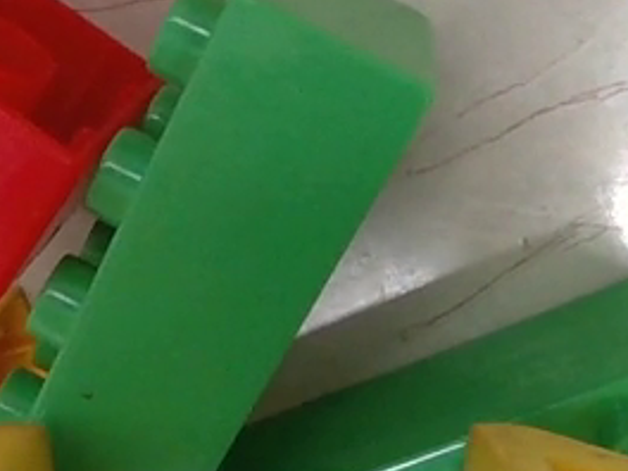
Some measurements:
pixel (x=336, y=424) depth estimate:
12 cm.
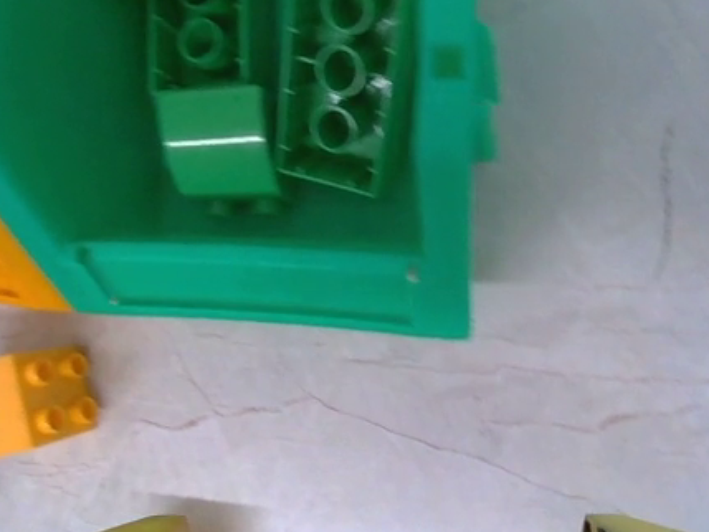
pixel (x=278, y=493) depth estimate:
21 cm.
